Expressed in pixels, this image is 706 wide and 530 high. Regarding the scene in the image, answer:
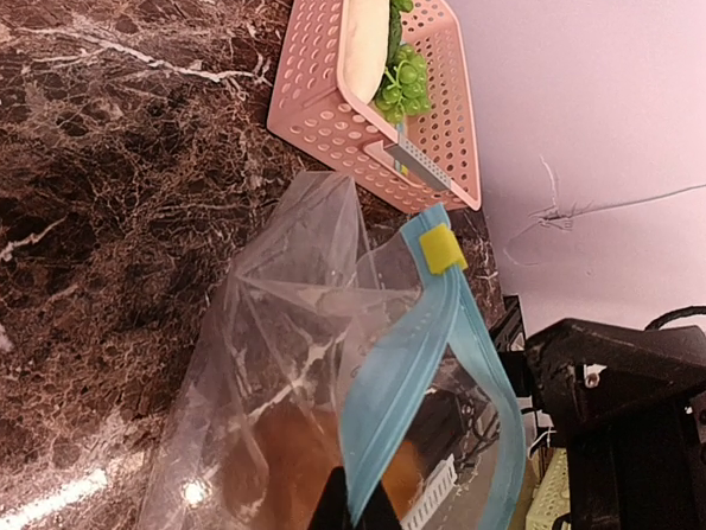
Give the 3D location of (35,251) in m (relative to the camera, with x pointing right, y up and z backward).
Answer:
(-0.158, 0.007, -0.159)

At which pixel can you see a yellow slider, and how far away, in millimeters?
[441, 250], 116 millimeters

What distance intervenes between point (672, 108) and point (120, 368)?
727mm

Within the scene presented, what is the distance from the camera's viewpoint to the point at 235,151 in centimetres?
26.7

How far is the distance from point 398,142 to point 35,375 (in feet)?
0.86

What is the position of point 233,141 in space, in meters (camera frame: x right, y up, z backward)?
(-0.083, 0.086, -0.267)

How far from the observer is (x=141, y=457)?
184mm

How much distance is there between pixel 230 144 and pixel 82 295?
0.14m

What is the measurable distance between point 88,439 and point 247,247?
157 millimetres

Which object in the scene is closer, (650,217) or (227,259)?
(227,259)

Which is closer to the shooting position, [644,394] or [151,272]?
[644,394]

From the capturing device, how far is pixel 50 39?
16.6 cm

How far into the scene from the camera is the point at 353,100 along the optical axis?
0.782ft

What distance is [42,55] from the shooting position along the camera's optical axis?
0.16m

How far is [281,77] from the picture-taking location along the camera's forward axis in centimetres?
29.3

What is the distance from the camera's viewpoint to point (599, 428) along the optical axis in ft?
0.42

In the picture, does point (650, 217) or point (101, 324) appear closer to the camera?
point (101, 324)

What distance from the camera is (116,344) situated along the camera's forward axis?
0.19m
